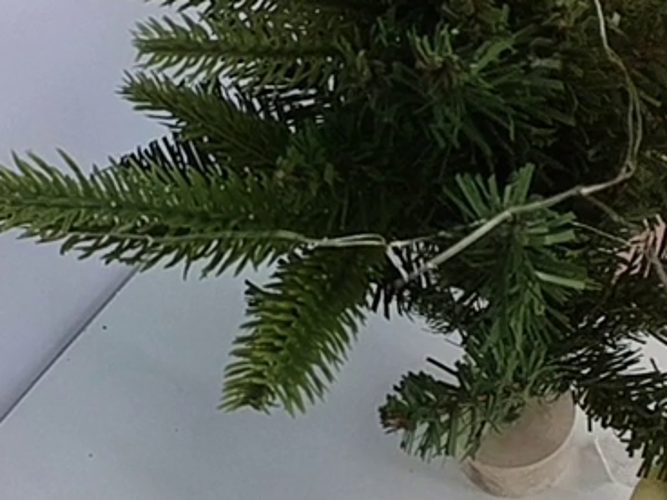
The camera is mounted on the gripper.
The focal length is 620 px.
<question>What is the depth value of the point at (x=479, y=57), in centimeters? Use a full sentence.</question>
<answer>The point at (x=479, y=57) sits 10.9 centimeters from the camera.</answer>
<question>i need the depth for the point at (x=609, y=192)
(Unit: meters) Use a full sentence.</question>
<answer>Along the camera's viewing axis, the point at (x=609, y=192) is 0.138 meters out.</answer>
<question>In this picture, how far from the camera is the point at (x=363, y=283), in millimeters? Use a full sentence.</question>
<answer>The depth of the point at (x=363, y=283) is 152 millimeters.</answer>
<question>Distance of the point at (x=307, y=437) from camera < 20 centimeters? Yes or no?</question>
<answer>No.</answer>
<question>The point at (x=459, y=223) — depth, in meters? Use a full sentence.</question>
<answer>The point at (x=459, y=223) has a depth from the camera of 0.133 meters.</answer>
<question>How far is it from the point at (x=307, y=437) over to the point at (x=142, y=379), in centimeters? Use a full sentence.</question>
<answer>The estimated distance from the point at (x=142, y=379) to the point at (x=307, y=437) is 16.6 centimeters.</answer>
